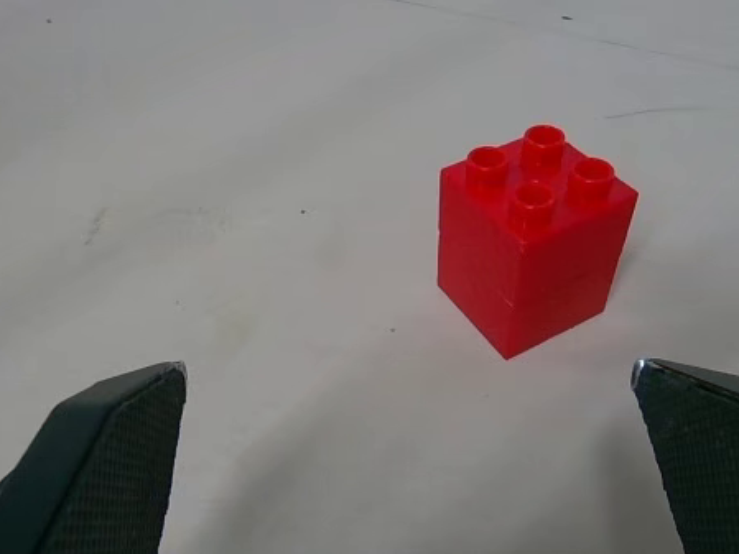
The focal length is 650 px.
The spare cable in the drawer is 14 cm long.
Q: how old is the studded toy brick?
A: Can't tell its age from a photo.
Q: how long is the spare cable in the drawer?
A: The spare cable is 14 cm long.
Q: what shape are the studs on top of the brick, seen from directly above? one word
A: Round
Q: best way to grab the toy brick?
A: Grip two opposite flat sides, gently.
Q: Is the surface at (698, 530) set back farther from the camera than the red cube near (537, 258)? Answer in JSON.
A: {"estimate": false}
